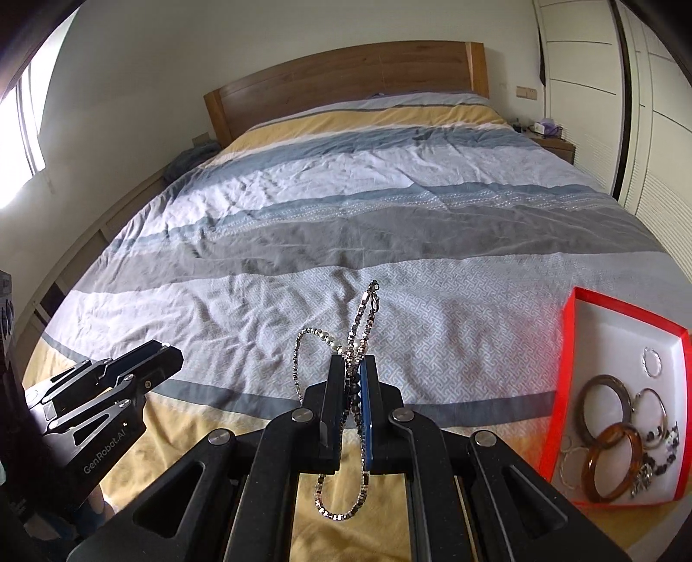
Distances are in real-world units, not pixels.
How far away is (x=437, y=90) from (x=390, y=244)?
1.464 m

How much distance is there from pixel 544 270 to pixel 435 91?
57.26 inches

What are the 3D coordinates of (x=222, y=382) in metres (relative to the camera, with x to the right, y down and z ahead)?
(-0.139, 0.094, 0.248)

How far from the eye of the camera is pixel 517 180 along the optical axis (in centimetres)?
47.5

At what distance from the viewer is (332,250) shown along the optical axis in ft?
1.234

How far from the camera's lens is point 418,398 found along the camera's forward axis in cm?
20.9

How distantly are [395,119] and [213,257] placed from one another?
1043 mm

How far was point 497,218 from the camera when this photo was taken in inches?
14.25

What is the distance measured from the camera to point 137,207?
4.159ft

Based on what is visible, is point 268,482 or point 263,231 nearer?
point 268,482

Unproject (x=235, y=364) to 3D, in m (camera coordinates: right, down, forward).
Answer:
(-0.127, 0.077, 0.263)

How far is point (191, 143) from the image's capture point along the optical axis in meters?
1.522

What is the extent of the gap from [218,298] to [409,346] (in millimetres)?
268

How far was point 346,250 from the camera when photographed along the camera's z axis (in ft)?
1.213

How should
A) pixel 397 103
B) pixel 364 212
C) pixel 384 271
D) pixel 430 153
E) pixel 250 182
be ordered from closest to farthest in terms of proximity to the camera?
1. pixel 384 271
2. pixel 364 212
3. pixel 430 153
4. pixel 250 182
5. pixel 397 103

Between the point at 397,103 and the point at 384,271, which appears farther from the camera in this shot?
the point at 397,103

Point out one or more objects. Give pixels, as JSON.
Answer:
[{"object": "brown bangle", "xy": [611, 463]}, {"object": "chain", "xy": [366, 315]}]

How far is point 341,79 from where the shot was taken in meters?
1.210
